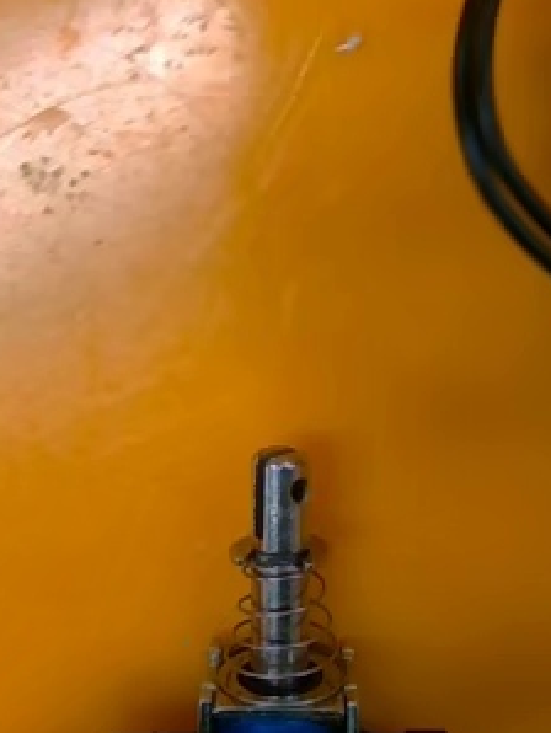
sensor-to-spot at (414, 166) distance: 9.5 centimetres
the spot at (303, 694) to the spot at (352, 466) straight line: 2.3 centimetres
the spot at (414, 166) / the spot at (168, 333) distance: 3.0 centimetres
